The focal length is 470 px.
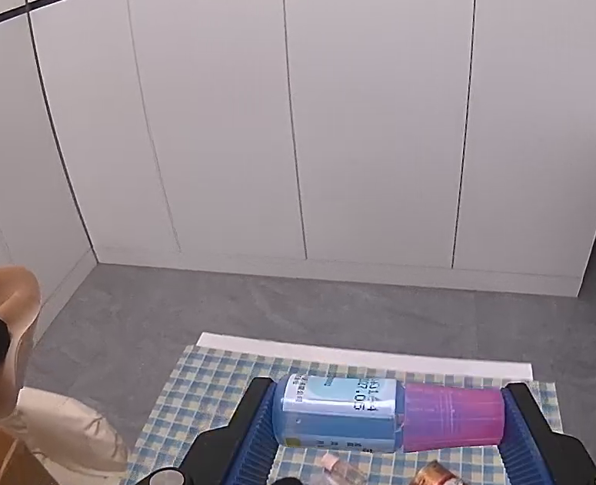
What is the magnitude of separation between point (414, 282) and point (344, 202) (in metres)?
0.354

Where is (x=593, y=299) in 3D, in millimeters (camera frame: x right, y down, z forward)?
(958, 182, 1331)

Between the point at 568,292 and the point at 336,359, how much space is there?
103.1 cm

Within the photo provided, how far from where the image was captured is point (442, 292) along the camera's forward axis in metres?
1.451

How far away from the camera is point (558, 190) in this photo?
1.170 meters

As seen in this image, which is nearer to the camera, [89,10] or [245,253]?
[89,10]

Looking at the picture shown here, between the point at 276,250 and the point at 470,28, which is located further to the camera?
the point at 276,250

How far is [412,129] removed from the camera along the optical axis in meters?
1.194

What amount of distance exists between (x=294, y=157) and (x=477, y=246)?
600mm

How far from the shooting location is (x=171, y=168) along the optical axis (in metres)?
1.463

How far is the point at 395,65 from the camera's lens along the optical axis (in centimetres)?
110.7

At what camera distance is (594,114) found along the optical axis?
102.0 cm

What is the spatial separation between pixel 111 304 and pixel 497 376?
1.354 metres

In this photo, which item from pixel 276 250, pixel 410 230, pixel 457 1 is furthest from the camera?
pixel 276 250

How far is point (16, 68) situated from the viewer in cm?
127.1

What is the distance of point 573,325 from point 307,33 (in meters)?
1.139

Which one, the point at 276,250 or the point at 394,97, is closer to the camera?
the point at 394,97

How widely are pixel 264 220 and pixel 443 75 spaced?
0.696m

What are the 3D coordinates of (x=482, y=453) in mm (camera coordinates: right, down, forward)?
(231, 274, 537)

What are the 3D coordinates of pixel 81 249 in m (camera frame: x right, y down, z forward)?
(-0.844, 0.018, 1.711)

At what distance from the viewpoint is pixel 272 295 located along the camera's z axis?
5.047ft

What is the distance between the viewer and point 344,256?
4.891 feet

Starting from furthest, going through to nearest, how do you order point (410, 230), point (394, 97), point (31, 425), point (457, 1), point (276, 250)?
1. point (276, 250)
2. point (410, 230)
3. point (394, 97)
4. point (457, 1)
5. point (31, 425)
